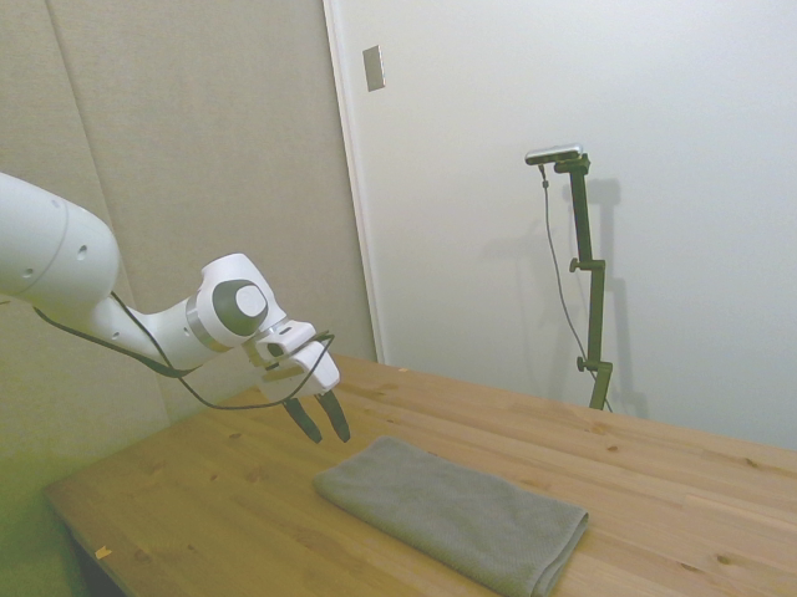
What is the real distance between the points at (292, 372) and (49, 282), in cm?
38.3
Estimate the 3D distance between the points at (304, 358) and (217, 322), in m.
0.140
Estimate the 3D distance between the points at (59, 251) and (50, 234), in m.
0.018
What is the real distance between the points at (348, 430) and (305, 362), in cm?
15.3
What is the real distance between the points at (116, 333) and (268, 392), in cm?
30.1
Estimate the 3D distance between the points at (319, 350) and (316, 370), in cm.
3.3
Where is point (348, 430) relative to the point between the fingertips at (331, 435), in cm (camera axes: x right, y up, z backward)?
3.1, 1.7, 3.2
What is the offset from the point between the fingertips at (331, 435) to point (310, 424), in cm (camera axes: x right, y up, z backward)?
-4.1, 1.3, -2.4
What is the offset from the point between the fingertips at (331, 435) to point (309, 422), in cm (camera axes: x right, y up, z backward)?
-4.3, 1.8, -2.4
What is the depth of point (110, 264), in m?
0.521
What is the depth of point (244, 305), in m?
0.701
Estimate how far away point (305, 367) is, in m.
0.749
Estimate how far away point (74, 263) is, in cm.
48.7
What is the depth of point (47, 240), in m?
0.463
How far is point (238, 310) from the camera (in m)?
0.687
